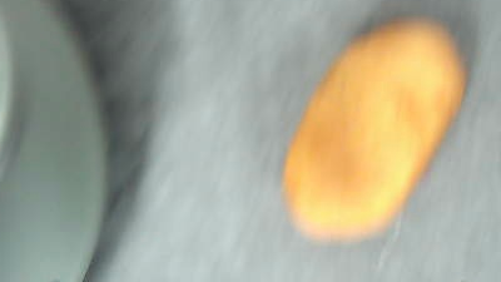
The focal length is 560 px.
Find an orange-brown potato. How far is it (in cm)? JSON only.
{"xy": [381, 110], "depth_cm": 21.3}
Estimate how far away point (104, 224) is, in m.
0.313
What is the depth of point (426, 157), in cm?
21.7
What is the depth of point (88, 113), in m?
0.269
